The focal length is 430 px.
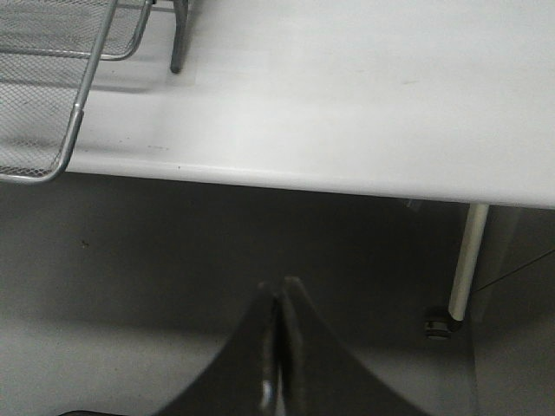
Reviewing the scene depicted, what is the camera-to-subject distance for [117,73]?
44.6 cm

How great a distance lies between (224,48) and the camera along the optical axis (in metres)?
0.464

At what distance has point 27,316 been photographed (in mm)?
1056

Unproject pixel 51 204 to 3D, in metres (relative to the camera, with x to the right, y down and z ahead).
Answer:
(-0.605, 0.019, 1.167)

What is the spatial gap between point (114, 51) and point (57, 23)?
0.118 meters

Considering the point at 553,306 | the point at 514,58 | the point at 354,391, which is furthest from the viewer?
the point at 553,306

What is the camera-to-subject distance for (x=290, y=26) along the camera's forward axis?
480 millimetres

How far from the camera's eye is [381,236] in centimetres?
112.5

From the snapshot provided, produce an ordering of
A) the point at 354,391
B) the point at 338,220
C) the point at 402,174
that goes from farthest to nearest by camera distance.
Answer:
the point at 338,220 > the point at 402,174 > the point at 354,391

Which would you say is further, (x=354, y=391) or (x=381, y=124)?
(x=381, y=124)

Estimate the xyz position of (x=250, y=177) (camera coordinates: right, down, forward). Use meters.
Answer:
(-0.023, -0.020, 0.401)

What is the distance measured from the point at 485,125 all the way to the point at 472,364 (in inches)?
30.47

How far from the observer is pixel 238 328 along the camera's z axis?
87mm

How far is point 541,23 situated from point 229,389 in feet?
1.875

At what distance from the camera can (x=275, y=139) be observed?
41.6 centimetres

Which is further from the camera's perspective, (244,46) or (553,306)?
(553,306)

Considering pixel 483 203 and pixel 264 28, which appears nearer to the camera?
pixel 483 203

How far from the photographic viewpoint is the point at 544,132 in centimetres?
42.6

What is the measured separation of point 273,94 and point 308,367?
391mm

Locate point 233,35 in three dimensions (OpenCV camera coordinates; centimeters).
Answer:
(-4.5, -17.8, 47.1)

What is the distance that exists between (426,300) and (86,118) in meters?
0.913

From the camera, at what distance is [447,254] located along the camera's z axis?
110.7 centimetres

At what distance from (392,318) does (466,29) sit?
746mm
